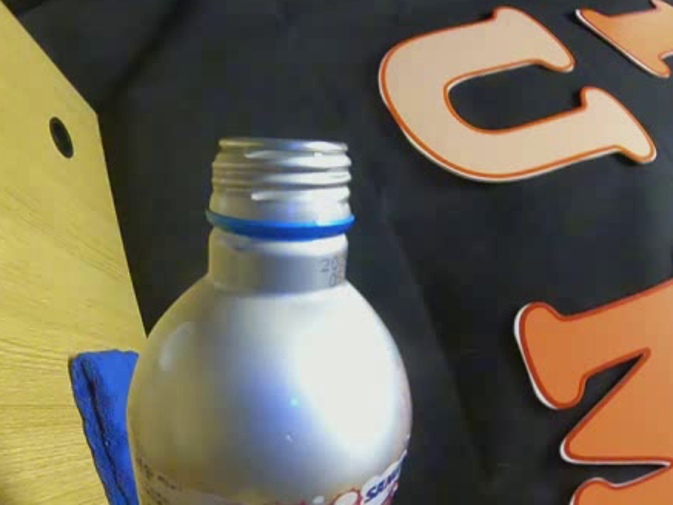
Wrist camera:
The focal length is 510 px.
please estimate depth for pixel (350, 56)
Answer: 60.4 cm.
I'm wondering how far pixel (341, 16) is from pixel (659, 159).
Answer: 47.2 cm.
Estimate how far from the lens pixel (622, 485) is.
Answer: 38.1 cm.
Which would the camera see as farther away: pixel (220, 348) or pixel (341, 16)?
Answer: Pixel (341, 16).
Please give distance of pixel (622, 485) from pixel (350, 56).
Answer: 63.9 cm.
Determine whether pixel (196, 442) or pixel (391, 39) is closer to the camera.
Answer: Pixel (196, 442).
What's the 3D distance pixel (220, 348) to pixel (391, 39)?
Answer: 63.8 cm.
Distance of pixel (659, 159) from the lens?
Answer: 51.6 cm.
